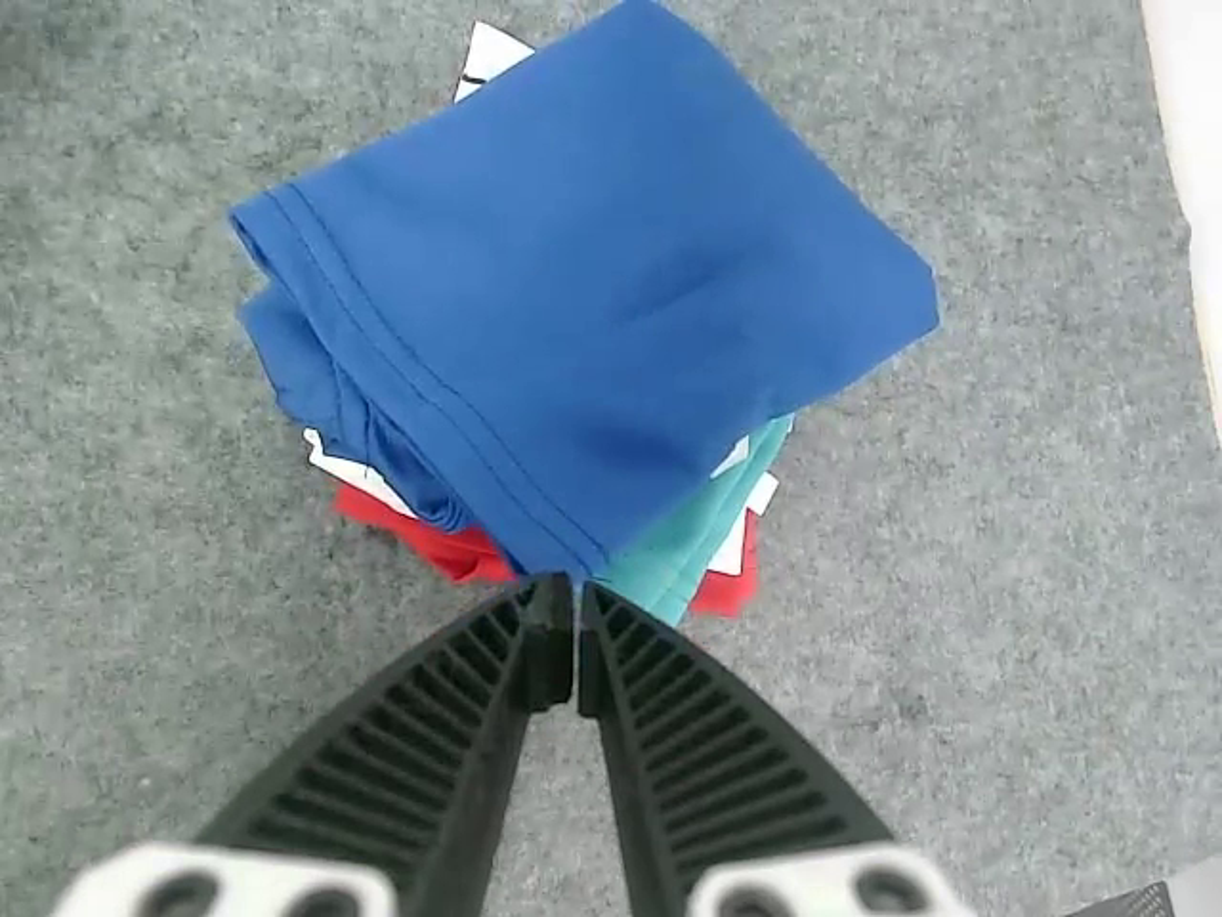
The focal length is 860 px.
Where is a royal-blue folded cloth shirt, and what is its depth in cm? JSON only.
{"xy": [592, 306], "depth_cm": 24.8}
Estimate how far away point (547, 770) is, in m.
0.31
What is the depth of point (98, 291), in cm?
27.7
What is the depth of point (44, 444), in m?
0.27
